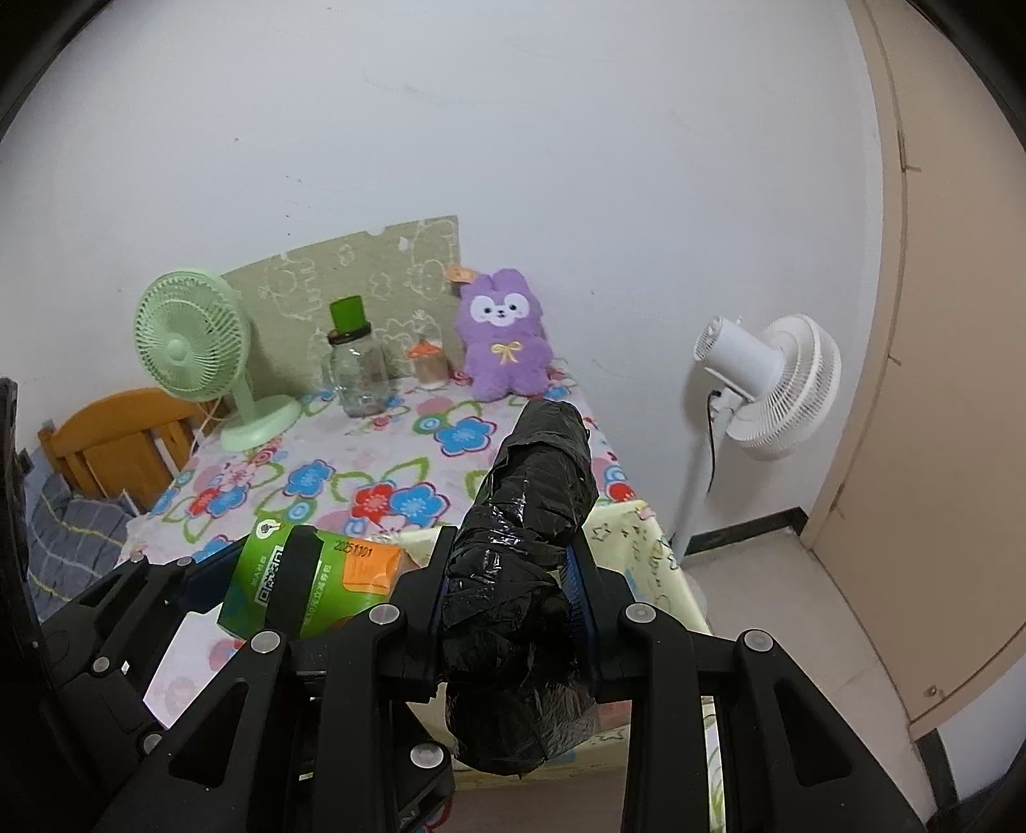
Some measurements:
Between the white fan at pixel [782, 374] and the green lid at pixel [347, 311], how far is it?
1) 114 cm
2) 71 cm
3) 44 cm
2) 71 cm
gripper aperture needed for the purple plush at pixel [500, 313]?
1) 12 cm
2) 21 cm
1) 12 cm
